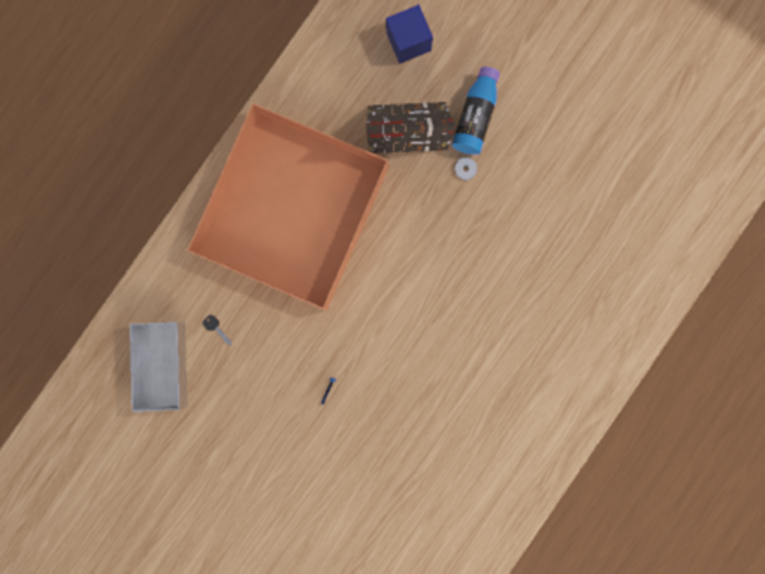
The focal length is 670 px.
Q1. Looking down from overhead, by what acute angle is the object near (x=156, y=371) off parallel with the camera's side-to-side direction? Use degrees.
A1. 88°

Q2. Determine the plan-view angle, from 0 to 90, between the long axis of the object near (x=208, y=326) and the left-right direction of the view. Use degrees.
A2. 47°

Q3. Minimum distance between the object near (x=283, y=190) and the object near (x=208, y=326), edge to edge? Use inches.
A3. 3 in

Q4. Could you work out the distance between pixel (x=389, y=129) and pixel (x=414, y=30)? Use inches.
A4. 7 in

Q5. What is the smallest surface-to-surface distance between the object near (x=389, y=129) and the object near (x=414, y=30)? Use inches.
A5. 2 in

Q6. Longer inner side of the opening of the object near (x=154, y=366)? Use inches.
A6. 5 in

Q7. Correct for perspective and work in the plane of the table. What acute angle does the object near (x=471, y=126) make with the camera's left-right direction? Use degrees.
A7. 73°

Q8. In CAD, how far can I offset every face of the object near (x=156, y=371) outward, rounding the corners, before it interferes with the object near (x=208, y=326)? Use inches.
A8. 1 in

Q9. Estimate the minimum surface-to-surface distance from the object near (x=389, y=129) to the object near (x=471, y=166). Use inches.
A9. 1 in

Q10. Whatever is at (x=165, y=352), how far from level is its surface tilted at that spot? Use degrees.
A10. 0°

